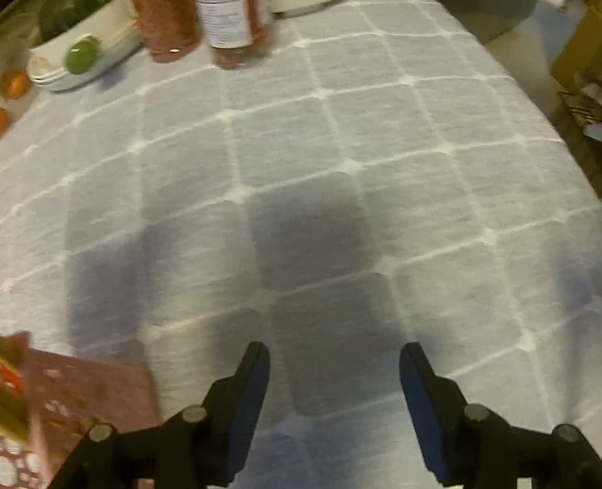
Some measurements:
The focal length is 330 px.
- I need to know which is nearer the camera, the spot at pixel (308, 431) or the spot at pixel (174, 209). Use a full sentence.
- Between the spot at pixel (308, 431) and the spot at pixel (174, 209), the one closer to the camera is the spot at pixel (308, 431).
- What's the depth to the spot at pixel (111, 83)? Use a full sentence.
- The spot at pixel (111, 83) is at a depth of 257 millimetres.
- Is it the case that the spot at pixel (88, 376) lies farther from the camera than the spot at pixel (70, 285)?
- no
